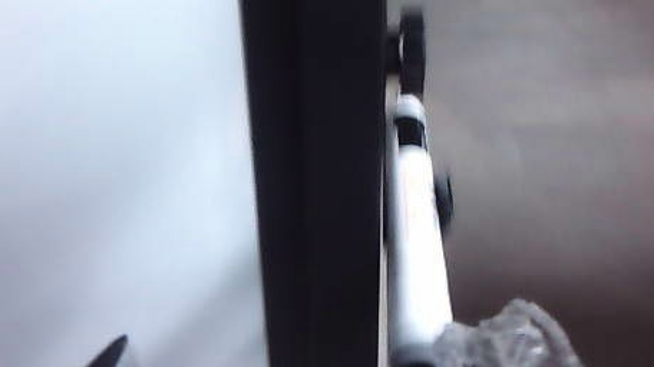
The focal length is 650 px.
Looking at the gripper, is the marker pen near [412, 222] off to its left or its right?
Right.
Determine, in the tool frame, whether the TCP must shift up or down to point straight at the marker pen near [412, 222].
Down.
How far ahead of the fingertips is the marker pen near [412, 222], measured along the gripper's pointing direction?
~0.073 m.
